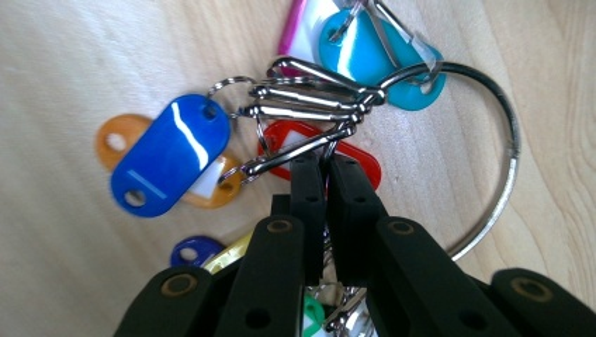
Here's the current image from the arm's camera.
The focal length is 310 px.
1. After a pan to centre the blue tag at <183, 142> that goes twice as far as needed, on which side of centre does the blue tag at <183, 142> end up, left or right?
Right.
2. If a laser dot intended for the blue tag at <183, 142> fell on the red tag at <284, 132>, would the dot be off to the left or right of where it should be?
Right.
